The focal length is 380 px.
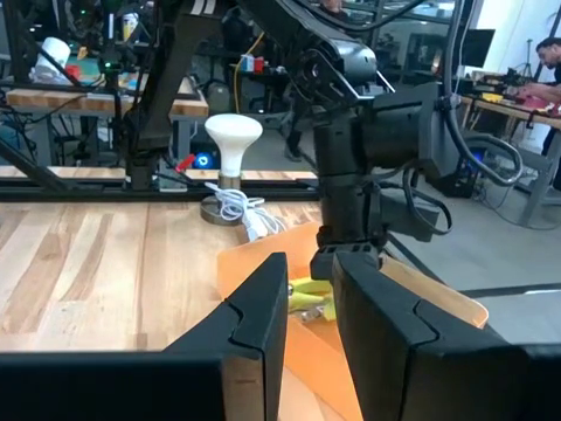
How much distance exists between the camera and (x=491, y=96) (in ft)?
11.01

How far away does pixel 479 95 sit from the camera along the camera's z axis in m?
3.41

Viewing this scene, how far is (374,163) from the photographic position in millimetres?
336

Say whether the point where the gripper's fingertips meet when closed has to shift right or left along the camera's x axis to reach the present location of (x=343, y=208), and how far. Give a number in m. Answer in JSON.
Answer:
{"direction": "right", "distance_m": 0.045}

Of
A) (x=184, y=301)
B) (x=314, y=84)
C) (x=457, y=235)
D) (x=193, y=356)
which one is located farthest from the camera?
(x=457, y=235)

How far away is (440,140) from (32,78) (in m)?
1.81

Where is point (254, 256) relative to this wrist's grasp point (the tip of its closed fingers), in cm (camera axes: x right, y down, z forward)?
(-4.3, 3.9, 36.3)

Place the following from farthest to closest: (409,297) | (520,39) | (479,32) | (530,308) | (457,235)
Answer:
(520,39) > (479,32) > (457,235) > (530,308) > (409,297)

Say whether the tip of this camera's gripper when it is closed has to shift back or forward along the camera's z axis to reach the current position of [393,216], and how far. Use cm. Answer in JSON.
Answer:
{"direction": "forward", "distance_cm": 23.4}

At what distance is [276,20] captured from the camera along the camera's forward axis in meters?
0.37

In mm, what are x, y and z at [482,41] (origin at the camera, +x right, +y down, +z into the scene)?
(1863, -1561, 3477)

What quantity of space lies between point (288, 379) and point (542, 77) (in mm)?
3840

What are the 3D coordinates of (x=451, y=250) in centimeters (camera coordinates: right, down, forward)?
(109.5, 25.7, 243.4)

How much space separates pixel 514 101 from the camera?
3.22m

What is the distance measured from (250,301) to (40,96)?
5.652 ft

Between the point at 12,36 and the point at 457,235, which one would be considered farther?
the point at 457,235

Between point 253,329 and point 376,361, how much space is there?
0.03m

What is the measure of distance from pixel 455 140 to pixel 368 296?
27.4 centimetres

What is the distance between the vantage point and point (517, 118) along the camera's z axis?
9.645 ft

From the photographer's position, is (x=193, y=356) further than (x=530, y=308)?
No

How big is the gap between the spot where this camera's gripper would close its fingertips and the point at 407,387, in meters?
0.05

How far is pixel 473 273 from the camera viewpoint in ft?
7.25

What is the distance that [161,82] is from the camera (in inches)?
22.25

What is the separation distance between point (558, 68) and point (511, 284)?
5.318ft

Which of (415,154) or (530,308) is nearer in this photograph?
(415,154)

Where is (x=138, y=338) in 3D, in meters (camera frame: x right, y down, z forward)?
(-0.149, 0.134, 0.399)

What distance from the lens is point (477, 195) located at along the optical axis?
3367 mm
